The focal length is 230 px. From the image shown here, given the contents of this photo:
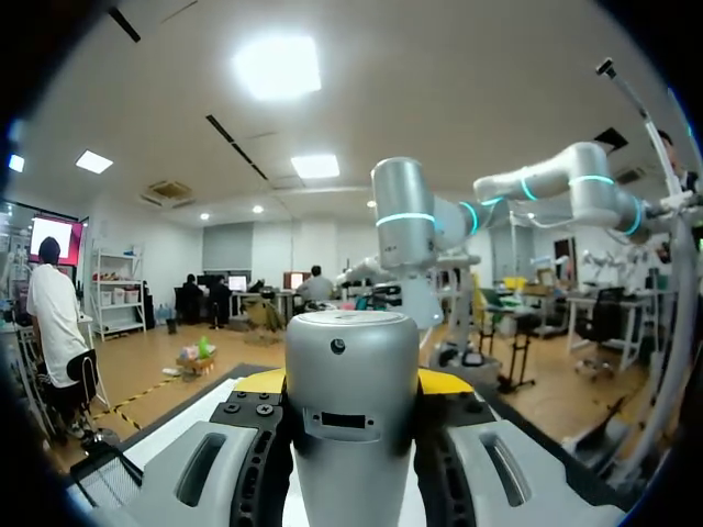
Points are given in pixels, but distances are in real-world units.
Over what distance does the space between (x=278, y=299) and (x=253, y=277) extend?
3.076 ft

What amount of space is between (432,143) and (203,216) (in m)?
4.703

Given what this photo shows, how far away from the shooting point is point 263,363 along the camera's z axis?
8.282 ft

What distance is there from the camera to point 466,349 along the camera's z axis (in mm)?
1941

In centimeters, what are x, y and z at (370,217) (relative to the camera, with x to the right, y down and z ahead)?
(29.1, -115.0, 486.8)

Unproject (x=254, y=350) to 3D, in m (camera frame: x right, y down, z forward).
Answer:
(-1.481, 1.139, 2.993)

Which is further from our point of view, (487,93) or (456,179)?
(456,179)

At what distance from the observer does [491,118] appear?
171.6cm

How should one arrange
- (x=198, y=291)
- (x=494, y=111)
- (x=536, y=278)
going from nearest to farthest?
(x=494, y=111) → (x=536, y=278) → (x=198, y=291)

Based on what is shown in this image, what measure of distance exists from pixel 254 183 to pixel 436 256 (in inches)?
150.31

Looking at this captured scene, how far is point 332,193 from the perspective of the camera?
3.917m

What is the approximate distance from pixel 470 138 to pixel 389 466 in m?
2.999

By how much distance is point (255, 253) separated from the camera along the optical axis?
15.864 ft

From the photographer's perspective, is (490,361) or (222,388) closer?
(222,388)

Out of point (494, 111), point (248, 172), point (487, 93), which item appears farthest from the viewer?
point (248, 172)

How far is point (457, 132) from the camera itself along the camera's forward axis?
2119 mm

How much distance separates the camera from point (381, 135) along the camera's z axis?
7.671 ft

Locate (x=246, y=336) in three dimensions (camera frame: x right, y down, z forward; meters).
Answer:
(-1.973, 1.156, 3.720)

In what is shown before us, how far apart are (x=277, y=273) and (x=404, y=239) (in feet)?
15.844

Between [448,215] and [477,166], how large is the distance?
10.516 ft

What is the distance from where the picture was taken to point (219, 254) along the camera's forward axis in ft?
15.652

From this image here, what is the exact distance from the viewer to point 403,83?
1.478m

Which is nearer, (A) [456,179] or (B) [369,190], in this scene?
(A) [456,179]
